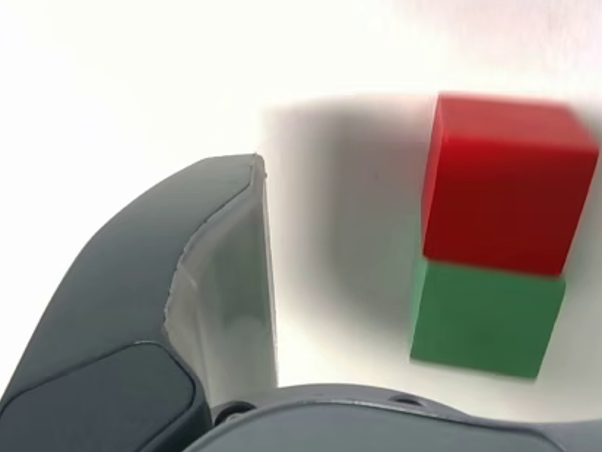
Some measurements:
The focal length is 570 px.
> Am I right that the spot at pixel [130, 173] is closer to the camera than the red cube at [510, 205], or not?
nope
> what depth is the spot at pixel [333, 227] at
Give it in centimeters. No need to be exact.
22 cm or so.
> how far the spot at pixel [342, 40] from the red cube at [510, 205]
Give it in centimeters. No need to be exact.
Estimated: 7 cm.
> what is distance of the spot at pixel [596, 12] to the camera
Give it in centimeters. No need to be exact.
17 cm, roughly.
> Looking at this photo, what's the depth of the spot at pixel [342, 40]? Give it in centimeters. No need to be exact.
I'd say 19 cm.
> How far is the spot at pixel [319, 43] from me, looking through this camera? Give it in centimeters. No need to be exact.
The depth is 19 cm.
